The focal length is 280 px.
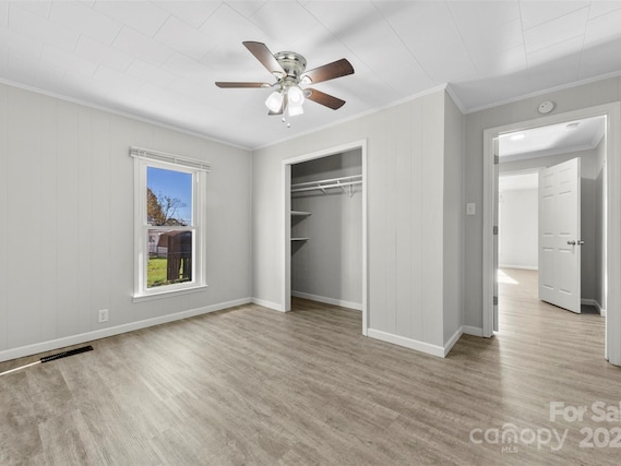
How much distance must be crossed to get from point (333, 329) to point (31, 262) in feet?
10.4

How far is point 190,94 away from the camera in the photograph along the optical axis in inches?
113

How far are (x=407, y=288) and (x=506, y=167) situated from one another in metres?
4.15

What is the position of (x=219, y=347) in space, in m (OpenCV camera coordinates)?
(-0.93, 1.18, 2.91)

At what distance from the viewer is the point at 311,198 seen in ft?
16.3

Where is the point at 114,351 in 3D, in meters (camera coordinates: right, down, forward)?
(-1.93, 1.17, 2.80)

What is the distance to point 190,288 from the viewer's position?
12.9 ft

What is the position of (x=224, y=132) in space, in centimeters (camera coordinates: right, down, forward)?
(-120, -140, 395)

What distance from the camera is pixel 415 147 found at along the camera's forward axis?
2.85m

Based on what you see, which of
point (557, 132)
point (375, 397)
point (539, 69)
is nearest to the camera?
point (375, 397)

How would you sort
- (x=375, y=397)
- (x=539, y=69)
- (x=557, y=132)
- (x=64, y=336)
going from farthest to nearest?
(x=557, y=132) > (x=64, y=336) > (x=539, y=69) > (x=375, y=397)

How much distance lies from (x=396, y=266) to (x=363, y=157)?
1.28 m

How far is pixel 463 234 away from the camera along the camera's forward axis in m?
3.23

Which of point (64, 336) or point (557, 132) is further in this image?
point (557, 132)

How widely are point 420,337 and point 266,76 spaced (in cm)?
287

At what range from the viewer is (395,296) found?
2.99 m

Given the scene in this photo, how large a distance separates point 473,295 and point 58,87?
4785mm

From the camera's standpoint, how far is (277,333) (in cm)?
330

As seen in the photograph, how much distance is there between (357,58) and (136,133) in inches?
109

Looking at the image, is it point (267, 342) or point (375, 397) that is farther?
point (267, 342)

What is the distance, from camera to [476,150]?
3.17 m

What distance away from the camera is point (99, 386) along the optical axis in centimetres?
217
